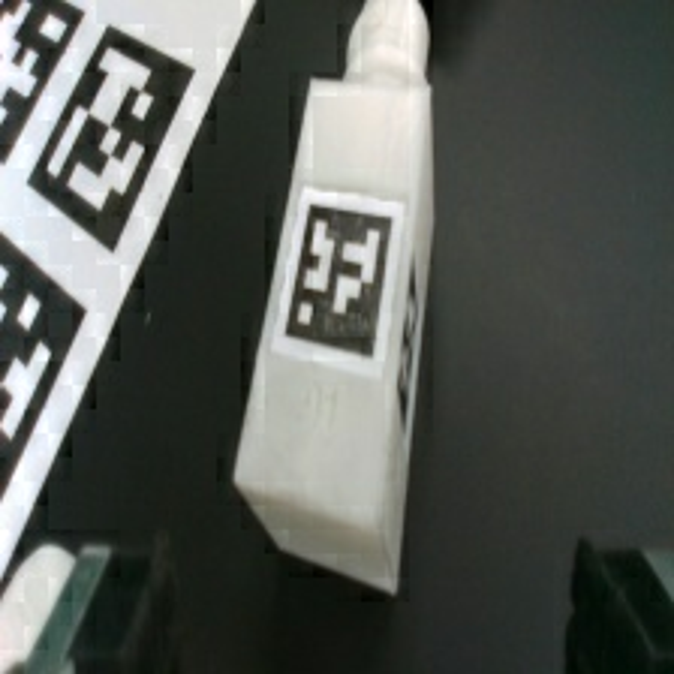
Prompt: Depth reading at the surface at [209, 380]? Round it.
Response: 14 centimeters.

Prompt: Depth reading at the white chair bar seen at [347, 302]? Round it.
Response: 10 centimeters.

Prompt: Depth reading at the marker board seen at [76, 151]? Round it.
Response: 17 centimeters.

